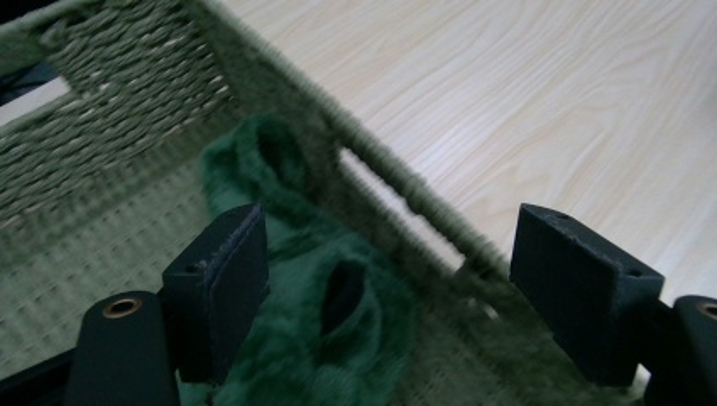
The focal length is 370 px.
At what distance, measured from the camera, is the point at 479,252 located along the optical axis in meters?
0.130

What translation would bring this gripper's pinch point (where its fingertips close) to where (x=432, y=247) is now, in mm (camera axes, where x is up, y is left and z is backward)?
(-14, -26, -64)

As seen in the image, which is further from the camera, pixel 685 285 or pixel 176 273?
pixel 685 285

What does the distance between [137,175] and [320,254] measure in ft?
0.589

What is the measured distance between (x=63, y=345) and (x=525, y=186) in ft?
1.058

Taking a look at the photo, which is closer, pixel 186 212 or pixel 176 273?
pixel 176 273

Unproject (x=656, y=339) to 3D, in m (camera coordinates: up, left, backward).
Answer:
(-0.024, -0.052, -0.064)

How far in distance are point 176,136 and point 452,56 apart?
249mm

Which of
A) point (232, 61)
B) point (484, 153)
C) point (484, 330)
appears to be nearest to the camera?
point (484, 330)

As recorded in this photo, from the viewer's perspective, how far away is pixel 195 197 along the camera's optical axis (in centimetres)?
26.7

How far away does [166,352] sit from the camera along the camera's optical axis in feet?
0.178

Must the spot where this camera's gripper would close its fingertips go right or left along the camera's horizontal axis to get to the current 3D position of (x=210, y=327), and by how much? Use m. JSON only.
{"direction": "left", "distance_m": 0.037}

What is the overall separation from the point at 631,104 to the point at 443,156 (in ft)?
0.569

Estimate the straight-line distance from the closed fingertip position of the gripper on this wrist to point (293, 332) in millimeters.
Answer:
76

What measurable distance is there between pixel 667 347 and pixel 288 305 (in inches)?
5.28

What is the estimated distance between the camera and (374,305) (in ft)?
0.587

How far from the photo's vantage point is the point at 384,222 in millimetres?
189

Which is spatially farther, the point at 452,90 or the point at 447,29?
the point at 447,29

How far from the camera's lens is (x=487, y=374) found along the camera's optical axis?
21.0cm

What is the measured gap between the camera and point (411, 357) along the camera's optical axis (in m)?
0.215

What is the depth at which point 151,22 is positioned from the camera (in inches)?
8.85

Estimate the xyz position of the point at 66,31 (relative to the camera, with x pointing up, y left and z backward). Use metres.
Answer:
(0.095, 0.161, -0.201)

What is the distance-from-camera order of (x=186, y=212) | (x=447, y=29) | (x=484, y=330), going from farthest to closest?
(x=447, y=29)
(x=186, y=212)
(x=484, y=330)

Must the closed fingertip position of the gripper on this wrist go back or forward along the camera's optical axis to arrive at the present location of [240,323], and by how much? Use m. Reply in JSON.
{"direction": "back", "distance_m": 0.032}

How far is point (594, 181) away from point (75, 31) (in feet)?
1.154

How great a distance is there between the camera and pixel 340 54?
338 millimetres

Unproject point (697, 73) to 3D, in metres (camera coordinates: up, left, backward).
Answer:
(0.115, -0.301, -0.325)
